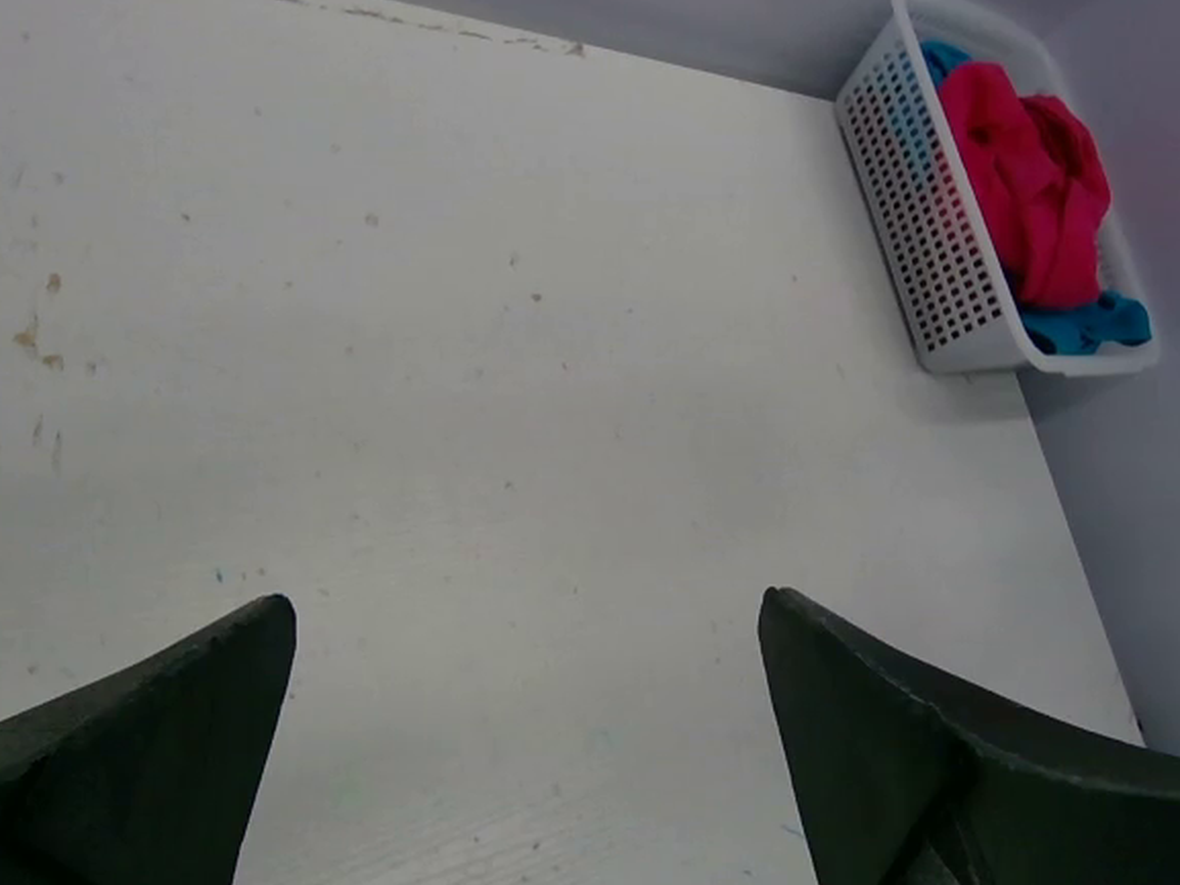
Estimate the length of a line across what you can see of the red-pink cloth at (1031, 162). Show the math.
Real size: about 20.7 cm
Edges: (996, 65), (1083, 303)
Apparent size = sqrt((1083 - 996)^2 + (303 - 65)^2) = 253 px
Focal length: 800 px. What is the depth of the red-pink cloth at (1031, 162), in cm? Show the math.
Distance = focal length * real size / apparent size = 800 * 20.7 / 253 = 65.5 cm
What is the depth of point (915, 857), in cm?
8.6
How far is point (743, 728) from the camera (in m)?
0.49
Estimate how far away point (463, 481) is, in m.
0.44
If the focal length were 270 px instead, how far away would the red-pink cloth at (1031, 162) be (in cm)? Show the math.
Distance = focal length * real size / apparent size = 270 * 20.7 / 253 = 22.1 cm
